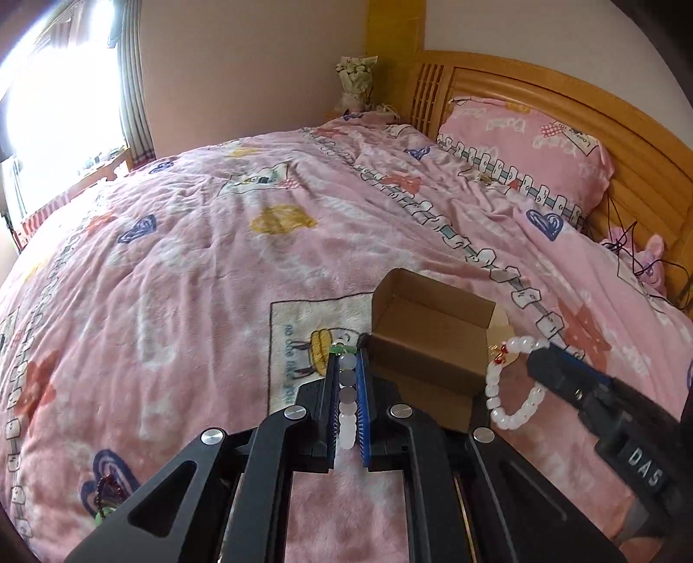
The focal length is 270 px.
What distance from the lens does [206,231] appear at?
1.519 ft

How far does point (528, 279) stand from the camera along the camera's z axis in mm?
402

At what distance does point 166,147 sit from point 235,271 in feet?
5.349

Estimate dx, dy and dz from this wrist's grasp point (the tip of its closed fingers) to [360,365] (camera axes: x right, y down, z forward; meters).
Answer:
(0.007, -0.007, -0.022)

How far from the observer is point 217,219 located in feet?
1.601

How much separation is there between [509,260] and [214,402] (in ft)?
1.724

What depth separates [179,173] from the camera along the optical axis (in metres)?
0.733

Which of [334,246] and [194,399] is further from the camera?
[334,246]

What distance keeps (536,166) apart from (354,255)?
0.694 m

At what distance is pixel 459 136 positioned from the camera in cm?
81.7

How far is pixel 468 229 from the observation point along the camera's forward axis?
0.512 m

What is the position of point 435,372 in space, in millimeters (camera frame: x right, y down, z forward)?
(98, 80, 268)

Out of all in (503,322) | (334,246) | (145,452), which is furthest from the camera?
(334,246)

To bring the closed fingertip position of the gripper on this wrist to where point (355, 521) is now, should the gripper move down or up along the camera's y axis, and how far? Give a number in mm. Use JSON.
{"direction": "down", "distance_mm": 163}

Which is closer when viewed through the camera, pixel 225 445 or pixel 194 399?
pixel 225 445

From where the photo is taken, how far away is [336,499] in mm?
188

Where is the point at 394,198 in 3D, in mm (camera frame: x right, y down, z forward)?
(115, -231, 581)

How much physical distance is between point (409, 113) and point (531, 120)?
0.781 m

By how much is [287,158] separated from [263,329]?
0.643 meters

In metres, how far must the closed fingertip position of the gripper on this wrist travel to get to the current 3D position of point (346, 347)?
0.176

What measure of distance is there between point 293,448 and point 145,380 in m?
0.293

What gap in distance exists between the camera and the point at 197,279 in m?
0.369

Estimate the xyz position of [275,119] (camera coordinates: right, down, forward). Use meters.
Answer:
(-0.448, -1.151, 1.390)

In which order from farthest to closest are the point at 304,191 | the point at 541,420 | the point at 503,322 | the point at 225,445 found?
the point at 304,191
the point at 503,322
the point at 541,420
the point at 225,445

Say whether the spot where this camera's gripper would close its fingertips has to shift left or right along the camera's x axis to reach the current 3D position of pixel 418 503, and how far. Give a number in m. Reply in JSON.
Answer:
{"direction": "right", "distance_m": 0.017}

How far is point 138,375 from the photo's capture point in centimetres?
25.0

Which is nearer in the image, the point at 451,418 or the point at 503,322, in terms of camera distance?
the point at 451,418
